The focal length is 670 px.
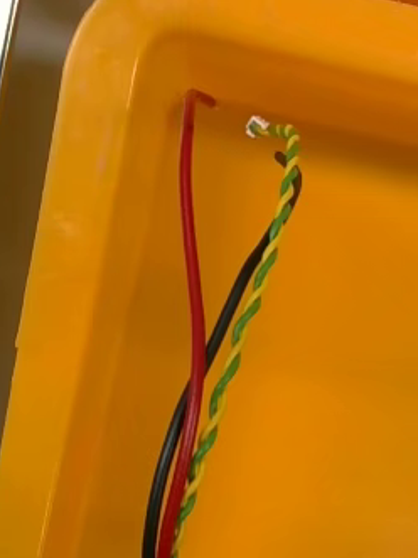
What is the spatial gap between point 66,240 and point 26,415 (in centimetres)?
4.4

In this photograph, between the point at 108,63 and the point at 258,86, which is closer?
the point at 108,63

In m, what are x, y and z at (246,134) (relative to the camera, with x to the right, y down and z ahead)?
(0.012, -0.045, 0.216)

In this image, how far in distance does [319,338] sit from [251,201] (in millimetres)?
50

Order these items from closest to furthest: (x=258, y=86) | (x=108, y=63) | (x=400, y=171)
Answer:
1. (x=108, y=63)
2. (x=258, y=86)
3. (x=400, y=171)

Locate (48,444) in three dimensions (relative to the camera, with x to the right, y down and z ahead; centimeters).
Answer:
(-4.0, 4.1, 16.0)

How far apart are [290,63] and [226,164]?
0.205ft

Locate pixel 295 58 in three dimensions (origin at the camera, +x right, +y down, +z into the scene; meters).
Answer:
(0.019, -0.048, 0.152)

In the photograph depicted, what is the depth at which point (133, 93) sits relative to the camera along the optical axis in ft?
0.490

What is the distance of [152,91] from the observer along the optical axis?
0.537ft

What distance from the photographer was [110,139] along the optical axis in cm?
15.0

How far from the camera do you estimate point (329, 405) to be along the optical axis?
0.744 ft

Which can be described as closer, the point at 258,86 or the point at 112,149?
the point at 112,149

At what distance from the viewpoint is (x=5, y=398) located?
0.750ft

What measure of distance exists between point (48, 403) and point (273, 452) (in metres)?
0.098

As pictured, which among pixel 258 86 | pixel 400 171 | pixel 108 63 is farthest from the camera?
pixel 400 171

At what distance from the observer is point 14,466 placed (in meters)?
0.160

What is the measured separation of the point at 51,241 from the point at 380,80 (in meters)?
0.082

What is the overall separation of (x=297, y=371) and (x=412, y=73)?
0.351 feet

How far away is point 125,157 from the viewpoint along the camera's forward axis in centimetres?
15.4

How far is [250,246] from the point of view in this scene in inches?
8.67

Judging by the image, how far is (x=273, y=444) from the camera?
22.8 centimetres

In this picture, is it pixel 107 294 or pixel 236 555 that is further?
pixel 236 555
